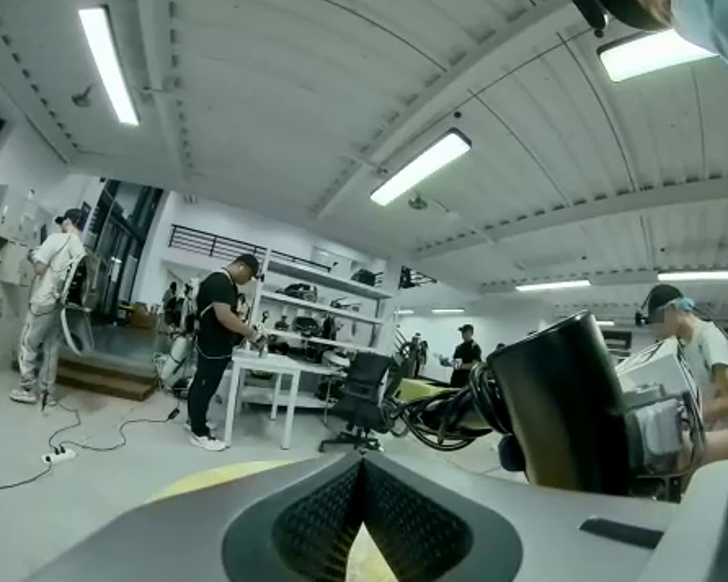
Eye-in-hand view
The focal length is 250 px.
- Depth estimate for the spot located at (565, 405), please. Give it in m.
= 0.10
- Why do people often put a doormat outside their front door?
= It lets people wipe dirt and water off their shoes before going inside.
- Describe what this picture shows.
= A gripper is at the bottom of a wide view of a white-walled workshop, where several people in caps stand near tables, shelves and equipment.
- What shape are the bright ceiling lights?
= Long rectangles
